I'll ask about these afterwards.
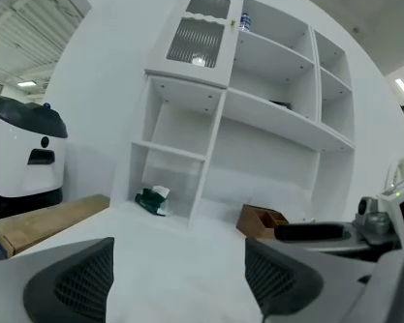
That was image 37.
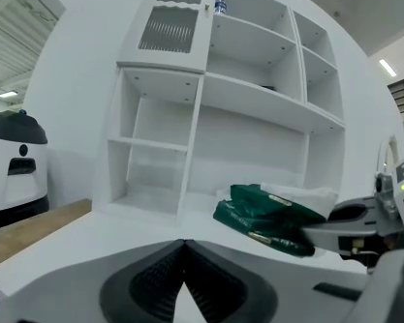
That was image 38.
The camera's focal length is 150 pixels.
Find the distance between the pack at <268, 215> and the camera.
19.0 centimetres
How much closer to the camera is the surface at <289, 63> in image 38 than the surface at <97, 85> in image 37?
19.8 centimetres
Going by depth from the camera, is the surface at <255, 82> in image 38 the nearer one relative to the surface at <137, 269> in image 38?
nope
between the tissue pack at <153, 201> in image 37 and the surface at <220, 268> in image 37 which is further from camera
the tissue pack at <153, 201> in image 37
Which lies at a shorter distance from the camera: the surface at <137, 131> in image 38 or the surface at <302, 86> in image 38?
the surface at <302, 86> in image 38
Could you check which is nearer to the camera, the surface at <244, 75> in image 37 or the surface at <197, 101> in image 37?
the surface at <197, 101> in image 37
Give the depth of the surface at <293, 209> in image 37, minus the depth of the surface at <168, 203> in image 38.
15.3 centimetres
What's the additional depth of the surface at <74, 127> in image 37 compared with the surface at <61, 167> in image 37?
16.1 centimetres
